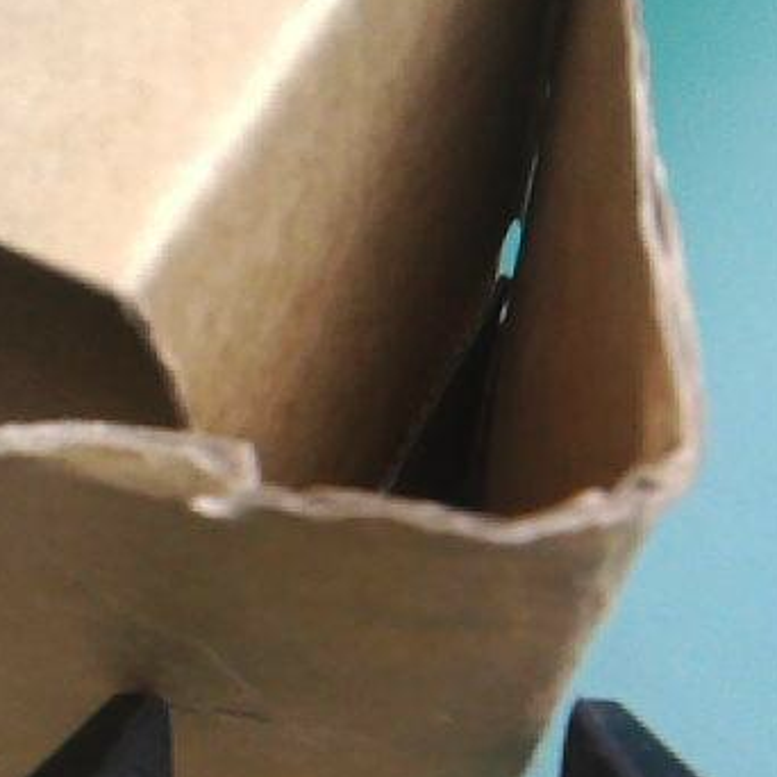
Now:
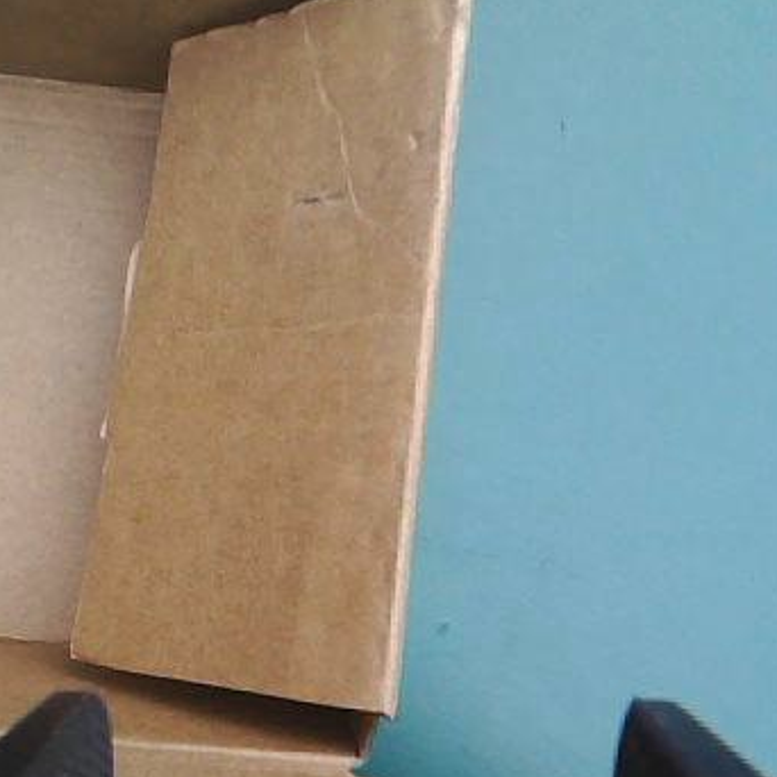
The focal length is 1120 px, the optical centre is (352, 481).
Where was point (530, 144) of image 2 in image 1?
out of view
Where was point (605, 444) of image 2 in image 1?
out of view
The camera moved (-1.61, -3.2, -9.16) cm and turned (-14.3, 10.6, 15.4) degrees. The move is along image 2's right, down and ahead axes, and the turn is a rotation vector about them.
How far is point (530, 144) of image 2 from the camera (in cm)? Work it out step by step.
In image 1: out of view, so can't triangulate
Estimated depth ≈ 37.9 cm
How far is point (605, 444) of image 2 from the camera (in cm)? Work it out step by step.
In image 1: out of view, so can't triangulate
Estimated depth ≈ 36.2 cm
